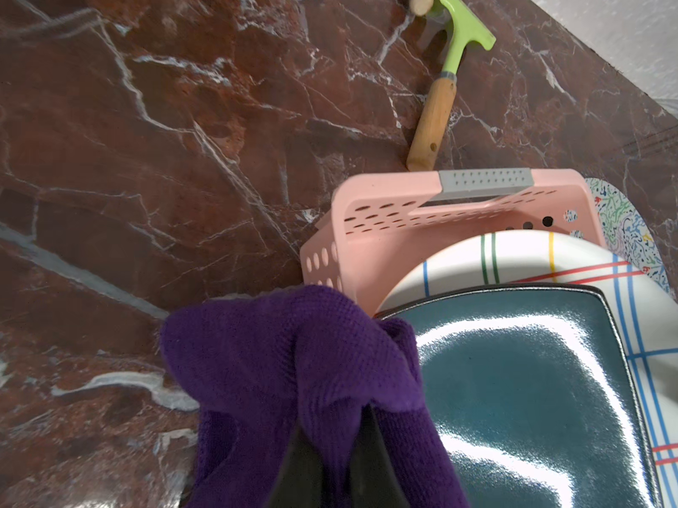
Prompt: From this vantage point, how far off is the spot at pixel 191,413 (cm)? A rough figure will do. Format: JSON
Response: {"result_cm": 16}

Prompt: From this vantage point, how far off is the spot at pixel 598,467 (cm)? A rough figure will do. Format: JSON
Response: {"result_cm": 18}

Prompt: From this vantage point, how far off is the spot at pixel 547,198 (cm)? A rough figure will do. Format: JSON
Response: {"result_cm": 21}

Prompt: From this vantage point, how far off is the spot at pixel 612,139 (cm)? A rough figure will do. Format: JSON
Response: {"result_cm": 42}

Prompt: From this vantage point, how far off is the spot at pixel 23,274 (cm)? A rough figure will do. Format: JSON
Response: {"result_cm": 14}

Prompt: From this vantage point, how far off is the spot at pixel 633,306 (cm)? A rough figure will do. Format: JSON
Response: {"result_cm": 20}

